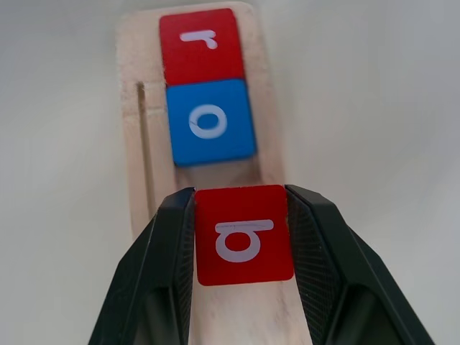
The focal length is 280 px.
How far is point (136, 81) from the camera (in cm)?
11.8
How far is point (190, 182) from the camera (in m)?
0.112
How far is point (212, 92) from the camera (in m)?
0.110
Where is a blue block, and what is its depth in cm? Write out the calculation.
Position in the image: (211, 129)
Opposite edges: (170, 127), (251, 116)
Apparent size = sqrt((251 - 170)^2 + (127 - 116)^2) = 82 px
Physical size: about 3.2 cm
Depth = focal length * physical size / apparent size = 280 * 3.2 / 82 = 10.9 cm
